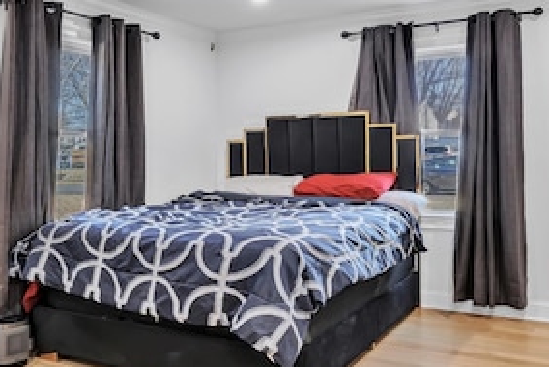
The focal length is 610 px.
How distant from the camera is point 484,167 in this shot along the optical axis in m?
4.62

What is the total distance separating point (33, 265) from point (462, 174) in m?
3.16

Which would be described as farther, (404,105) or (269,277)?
(404,105)

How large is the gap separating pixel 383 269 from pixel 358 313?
33 centimetres

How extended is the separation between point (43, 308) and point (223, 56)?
3.10 meters

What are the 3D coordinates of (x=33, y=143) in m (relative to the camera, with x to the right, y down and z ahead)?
(-1.53, -0.25, 3.75)

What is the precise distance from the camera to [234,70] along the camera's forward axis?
19.0 feet

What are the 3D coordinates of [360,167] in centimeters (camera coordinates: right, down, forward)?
(71, -14, 509)

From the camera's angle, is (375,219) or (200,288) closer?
(200,288)

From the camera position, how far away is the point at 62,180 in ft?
14.0

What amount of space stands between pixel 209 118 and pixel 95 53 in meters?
1.60

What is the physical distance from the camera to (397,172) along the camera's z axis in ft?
16.4

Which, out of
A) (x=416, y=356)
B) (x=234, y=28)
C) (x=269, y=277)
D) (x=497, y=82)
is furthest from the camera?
(x=234, y=28)

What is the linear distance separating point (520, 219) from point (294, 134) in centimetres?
197

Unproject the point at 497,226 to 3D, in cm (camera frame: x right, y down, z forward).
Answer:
(166, 32, 464)

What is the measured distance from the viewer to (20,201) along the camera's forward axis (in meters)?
3.72

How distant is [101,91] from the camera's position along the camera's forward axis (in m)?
4.37

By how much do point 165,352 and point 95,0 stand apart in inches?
105

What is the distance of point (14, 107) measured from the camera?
3.67 meters

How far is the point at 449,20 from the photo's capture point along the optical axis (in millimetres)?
4843

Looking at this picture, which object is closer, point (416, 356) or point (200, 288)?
point (200, 288)

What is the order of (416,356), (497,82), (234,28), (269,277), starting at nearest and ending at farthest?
(269,277)
(416,356)
(497,82)
(234,28)

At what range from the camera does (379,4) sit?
4.88 m
